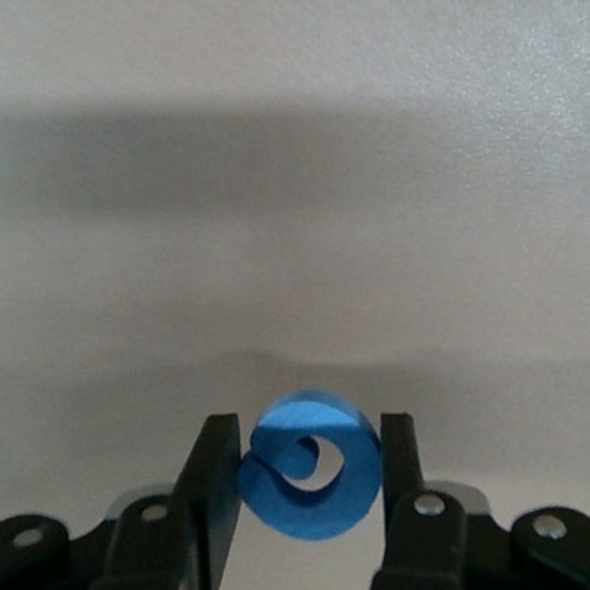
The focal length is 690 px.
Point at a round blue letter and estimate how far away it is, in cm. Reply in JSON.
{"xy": [304, 466], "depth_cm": 15.4}
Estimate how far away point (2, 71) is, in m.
0.178
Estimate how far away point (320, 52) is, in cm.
17.7
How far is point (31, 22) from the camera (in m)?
0.176
